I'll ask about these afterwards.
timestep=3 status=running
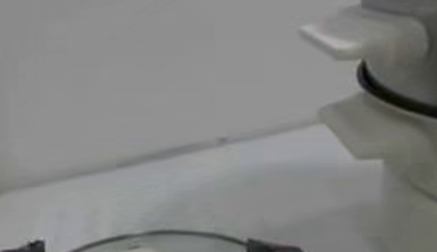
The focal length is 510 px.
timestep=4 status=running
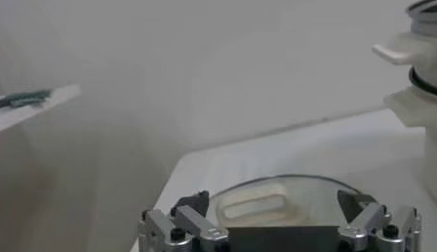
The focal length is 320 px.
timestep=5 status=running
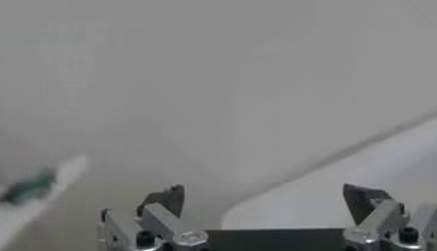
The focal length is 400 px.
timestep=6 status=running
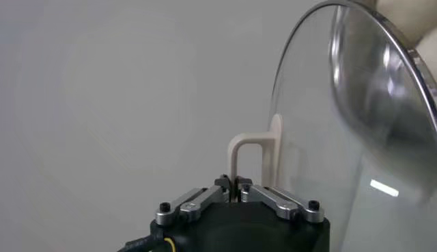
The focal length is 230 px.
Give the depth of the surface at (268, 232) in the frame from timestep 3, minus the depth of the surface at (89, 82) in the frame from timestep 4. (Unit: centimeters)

-21.7 centimeters

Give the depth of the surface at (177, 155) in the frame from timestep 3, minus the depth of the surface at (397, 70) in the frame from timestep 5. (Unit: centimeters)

9.3 centimeters

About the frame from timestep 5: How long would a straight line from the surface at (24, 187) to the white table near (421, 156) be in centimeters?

51.1 centimeters

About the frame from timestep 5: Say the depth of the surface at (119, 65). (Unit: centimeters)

63.2 centimeters

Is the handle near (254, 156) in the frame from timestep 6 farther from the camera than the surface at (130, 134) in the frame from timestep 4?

no

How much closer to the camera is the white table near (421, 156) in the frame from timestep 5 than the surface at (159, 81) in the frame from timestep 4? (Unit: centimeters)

15.4 centimeters

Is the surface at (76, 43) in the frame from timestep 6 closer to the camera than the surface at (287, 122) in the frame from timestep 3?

yes

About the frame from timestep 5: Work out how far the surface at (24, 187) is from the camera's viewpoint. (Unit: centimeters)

50.2 centimeters

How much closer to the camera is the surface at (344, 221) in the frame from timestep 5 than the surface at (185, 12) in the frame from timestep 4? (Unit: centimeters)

14.1 centimeters

